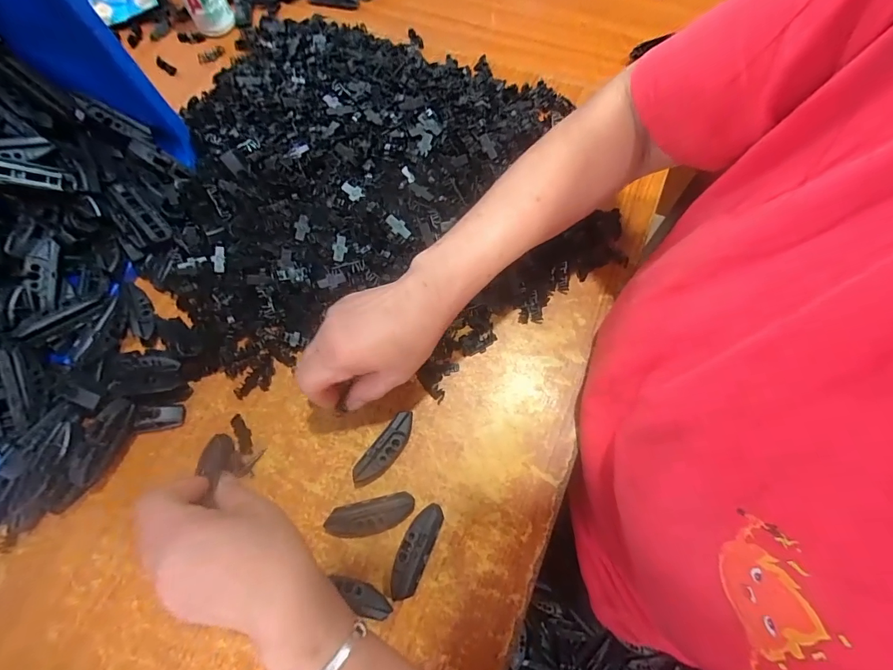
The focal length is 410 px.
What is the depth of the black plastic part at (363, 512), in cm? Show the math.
Edge pixels: (323, 528), (414, 507)
True size ~ 7.7 cm
Apparent size = sqrt((414 - 323)**2 + (528 - 507)**2) = 93 px
Depth = focal length * true size / apparent size = 410 * 7.7 / 93 = 33.9 cm
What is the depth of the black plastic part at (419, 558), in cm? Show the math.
Edge pixels: (434, 503), (394, 601)
True size ~ 8.4 cm
Apparent size = sqrt((434 - 394)**2 + (601 - 503)**2) = 106 px
Depth = focal length * true size / apparent size = 410 * 8.4 / 106 = 32.5 cm
